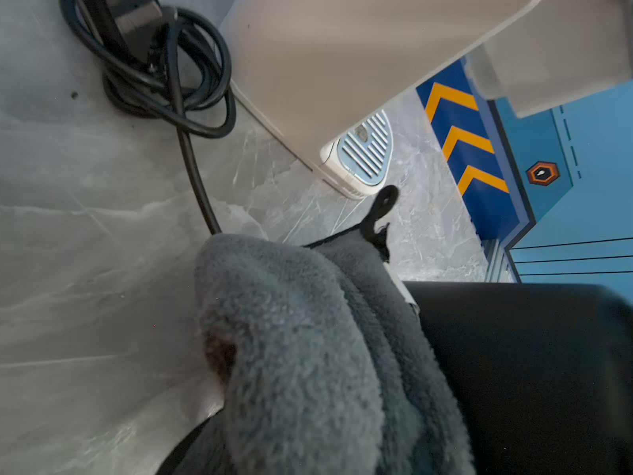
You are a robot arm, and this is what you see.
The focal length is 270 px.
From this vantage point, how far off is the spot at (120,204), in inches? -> 6.4
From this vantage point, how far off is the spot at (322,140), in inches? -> 9.1
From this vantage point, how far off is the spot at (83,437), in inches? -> 5.5
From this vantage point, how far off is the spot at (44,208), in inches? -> 5.6
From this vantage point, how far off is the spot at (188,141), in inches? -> 7.0
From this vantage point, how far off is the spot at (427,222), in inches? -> 15.4
